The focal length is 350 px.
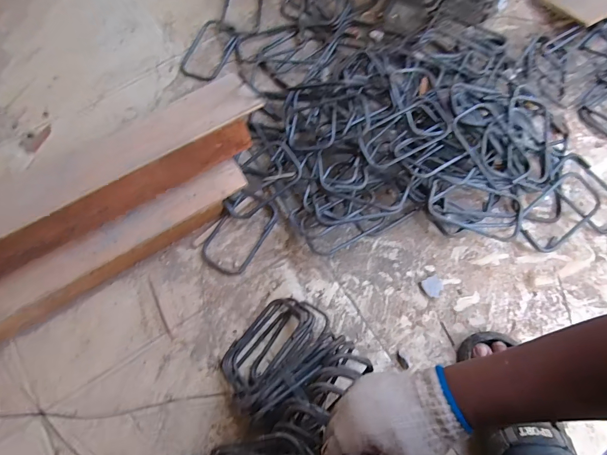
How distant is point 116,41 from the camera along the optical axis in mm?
752

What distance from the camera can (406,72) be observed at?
2.137 ft

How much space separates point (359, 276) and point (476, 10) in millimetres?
622

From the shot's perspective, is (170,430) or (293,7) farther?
(293,7)

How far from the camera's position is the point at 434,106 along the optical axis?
624mm

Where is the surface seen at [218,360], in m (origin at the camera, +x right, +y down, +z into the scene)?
(-0.135, 0.211, 0.560)

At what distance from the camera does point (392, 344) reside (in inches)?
22.06

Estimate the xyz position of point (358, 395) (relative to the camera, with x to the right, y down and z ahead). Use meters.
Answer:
(0.055, 0.166, 0.348)

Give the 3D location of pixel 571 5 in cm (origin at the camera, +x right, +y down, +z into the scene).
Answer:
(56.4, -46.7, 74.2)

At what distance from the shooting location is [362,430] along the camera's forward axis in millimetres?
318

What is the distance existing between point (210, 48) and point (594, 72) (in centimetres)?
76.4

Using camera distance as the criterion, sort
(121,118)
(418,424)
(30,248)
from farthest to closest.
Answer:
(121,118) → (30,248) → (418,424)

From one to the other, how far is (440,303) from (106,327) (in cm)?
55.3

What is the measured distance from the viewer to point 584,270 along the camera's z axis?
1.920ft

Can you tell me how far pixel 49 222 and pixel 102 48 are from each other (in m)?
0.446

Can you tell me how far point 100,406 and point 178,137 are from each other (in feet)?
1.463

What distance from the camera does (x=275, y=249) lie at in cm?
61.4

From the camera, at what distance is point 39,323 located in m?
0.574

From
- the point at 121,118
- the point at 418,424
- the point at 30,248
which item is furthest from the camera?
the point at 121,118

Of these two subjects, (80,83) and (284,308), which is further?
(80,83)

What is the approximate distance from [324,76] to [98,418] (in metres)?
0.712

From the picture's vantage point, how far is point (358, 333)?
567 mm

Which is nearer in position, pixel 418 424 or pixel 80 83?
pixel 418 424
